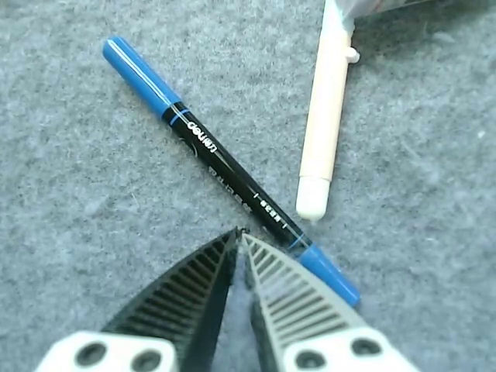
longest dimension the blue pen
Answer: Roughly 14 cm.
Not the length, the width: how wide is the blue pen?
Answer: Roughly 1 cm.
Need depth of the blue pen from the camera.
Answer: Roughly 14 cm.
